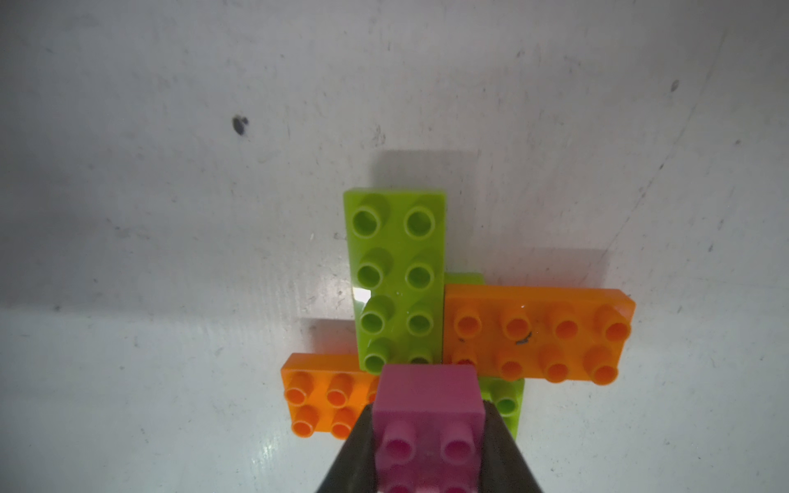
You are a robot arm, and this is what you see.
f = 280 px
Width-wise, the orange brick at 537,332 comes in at 3.2 cm.
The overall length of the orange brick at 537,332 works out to 6.2 cm.
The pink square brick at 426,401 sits 8.1 cm from the camera.
